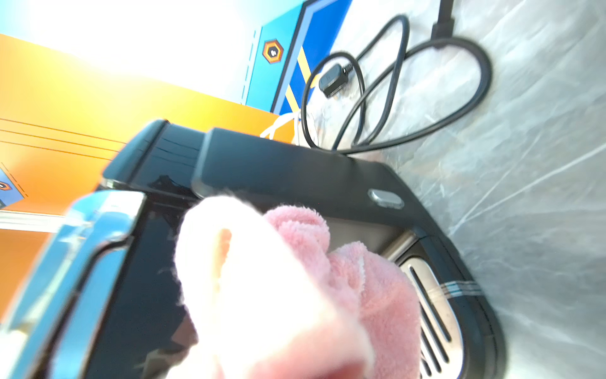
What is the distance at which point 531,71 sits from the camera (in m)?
0.137

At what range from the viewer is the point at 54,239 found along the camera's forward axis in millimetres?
91

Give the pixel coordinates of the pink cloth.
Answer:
[343, 288]

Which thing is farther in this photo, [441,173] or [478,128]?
[441,173]

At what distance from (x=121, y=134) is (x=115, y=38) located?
23.7 centimetres

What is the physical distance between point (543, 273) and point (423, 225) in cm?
6.6

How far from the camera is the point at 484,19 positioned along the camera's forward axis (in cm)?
16.8

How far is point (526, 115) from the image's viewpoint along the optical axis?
136 mm

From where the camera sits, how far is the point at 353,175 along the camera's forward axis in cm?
19.6

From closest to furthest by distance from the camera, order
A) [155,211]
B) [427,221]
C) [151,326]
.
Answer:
[151,326] < [155,211] < [427,221]

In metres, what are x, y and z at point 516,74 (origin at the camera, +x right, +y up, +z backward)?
(0.150, 0.070, -0.144)

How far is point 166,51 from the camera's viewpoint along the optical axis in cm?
45.4

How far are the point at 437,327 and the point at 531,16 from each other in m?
0.205

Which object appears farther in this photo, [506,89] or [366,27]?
[366,27]

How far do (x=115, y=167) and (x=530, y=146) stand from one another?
0.251 m

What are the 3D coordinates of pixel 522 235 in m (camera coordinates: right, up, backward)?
(0.139, -0.029, -0.130)

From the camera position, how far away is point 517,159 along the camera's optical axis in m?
0.137

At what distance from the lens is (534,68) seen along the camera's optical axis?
0.445ft
